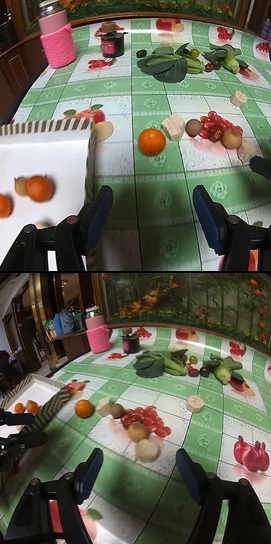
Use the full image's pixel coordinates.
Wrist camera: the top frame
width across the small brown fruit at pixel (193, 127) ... 2.4 cm
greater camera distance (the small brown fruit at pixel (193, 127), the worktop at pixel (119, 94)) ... the worktop
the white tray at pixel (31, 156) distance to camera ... 17.3 cm
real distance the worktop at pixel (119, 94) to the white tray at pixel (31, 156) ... 17.3 cm
